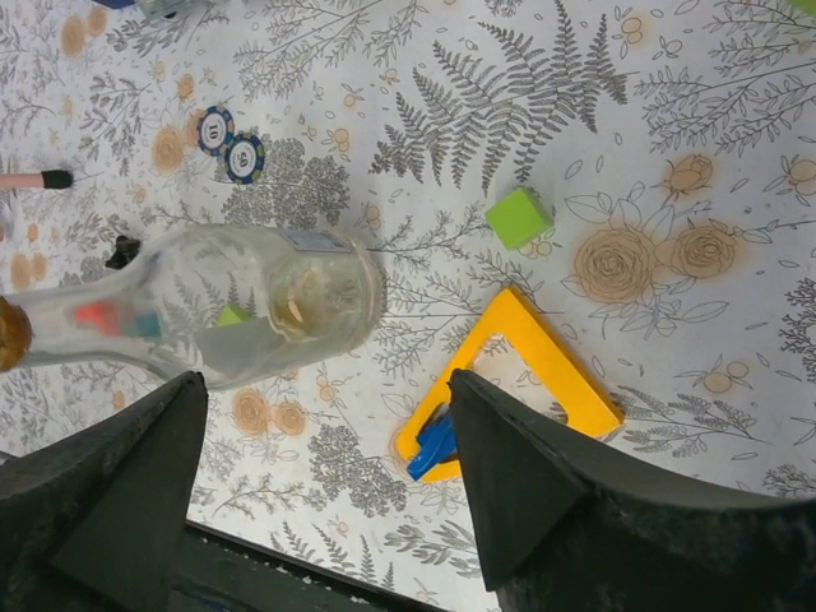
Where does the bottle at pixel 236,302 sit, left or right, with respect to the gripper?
left
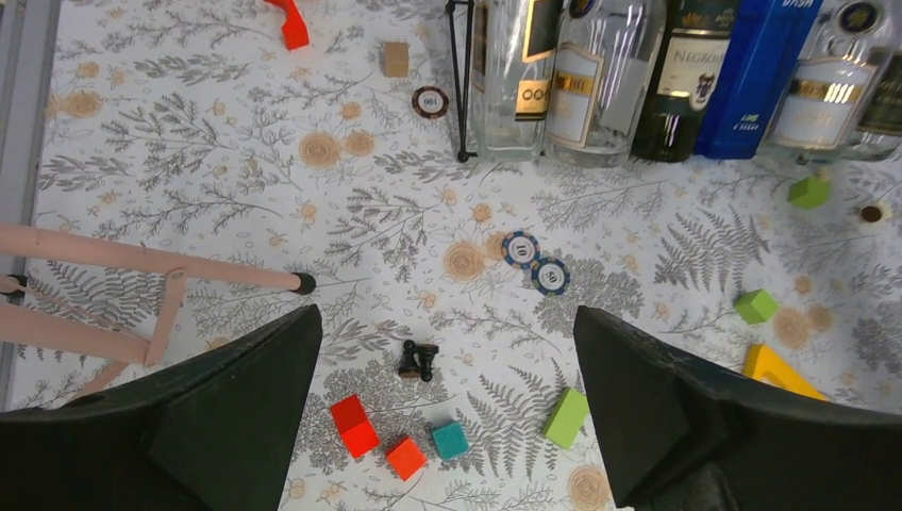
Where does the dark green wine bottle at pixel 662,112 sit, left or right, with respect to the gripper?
right
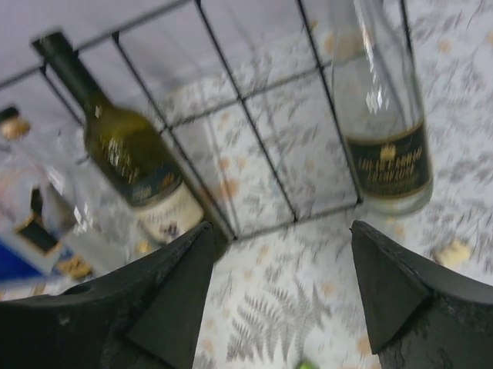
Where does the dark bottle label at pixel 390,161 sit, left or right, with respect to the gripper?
right
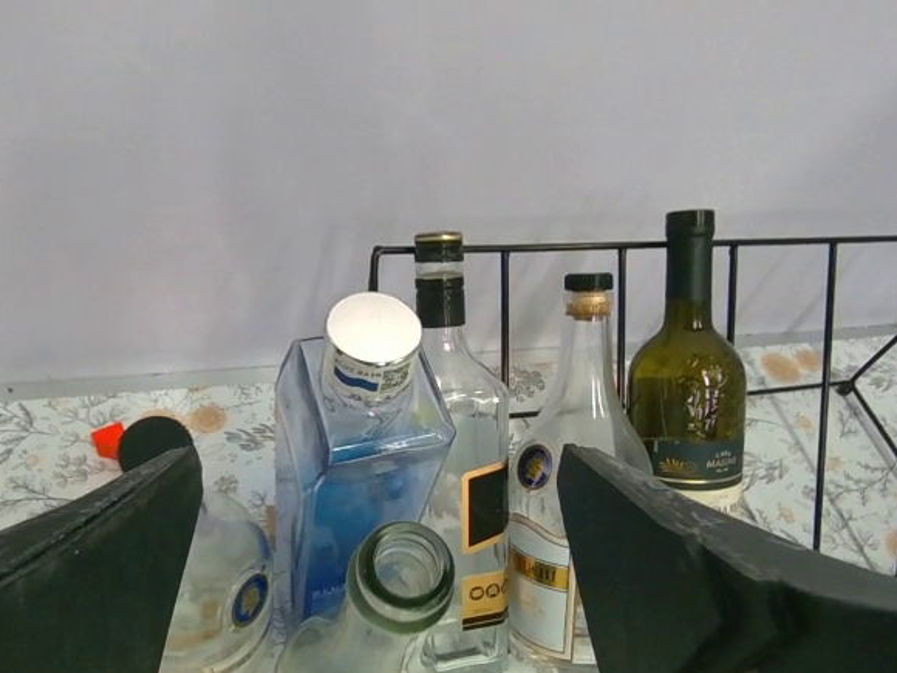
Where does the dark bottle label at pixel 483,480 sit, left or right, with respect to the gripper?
right
